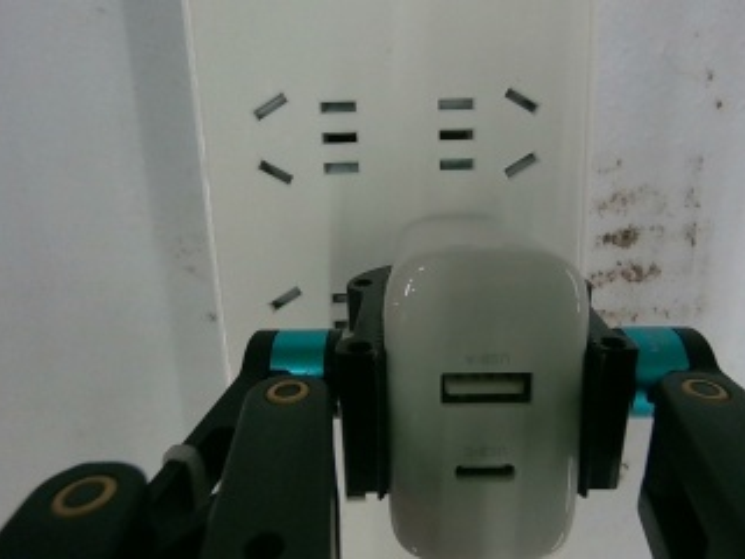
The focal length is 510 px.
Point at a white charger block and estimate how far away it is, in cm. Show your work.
Position in the image: (485, 296)
Edges: (390, 385), (578, 390)
Apparent span = sqrt((578 - 390)^2 + (390 - 385)^2) = 188 px
Real span ≈ 2.9 cm
Distance from the camera = focal length * real span / apparent span = 510 * 2.9 / 188 = 7.9 cm
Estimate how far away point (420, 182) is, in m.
0.11
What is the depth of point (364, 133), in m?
0.11
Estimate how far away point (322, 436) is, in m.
0.06
